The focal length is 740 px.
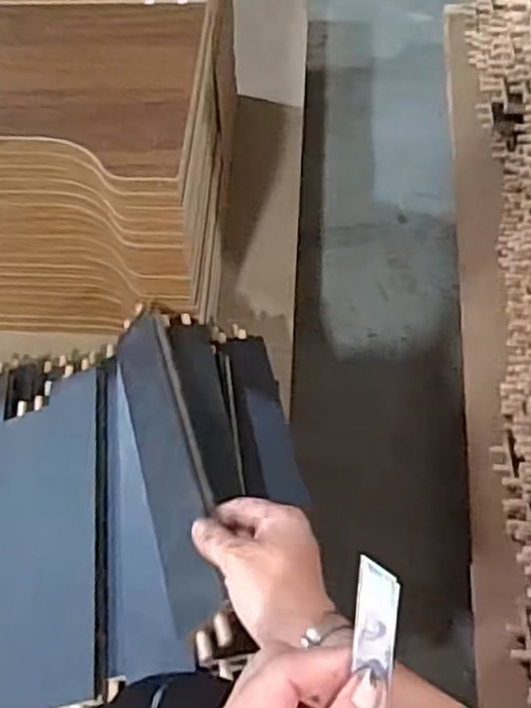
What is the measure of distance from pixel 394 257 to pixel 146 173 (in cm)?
58.5

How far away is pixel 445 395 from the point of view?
966mm

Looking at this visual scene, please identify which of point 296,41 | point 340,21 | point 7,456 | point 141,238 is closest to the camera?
point 141,238

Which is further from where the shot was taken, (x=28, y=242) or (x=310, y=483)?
(x=310, y=483)

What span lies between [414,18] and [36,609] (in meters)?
1.276

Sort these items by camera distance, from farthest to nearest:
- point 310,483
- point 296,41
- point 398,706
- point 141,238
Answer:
point 296,41, point 310,483, point 141,238, point 398,706

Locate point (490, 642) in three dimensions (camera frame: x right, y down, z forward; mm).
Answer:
(200, 255, 693)

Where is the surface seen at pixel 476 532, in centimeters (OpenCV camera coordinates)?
(20.4, 17.2, 74.6)

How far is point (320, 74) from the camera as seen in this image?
1332 millimetres

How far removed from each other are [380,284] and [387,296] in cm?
2.0

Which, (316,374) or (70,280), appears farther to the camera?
(316,374)

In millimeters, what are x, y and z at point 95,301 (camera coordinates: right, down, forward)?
(-180, -56, 777)

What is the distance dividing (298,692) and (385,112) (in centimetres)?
114.3

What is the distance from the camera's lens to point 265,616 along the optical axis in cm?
43.3

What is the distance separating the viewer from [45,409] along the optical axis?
71.6cm

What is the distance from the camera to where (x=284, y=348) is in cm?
82.2

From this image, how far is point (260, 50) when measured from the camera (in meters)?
1.109

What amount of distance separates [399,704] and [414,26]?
1315 mm

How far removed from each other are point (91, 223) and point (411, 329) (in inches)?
19.59

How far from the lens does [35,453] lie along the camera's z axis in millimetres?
687

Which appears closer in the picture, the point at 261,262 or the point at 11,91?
the point at 11,91

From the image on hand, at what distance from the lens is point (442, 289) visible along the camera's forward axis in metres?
1.042

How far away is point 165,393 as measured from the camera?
60.3 cm
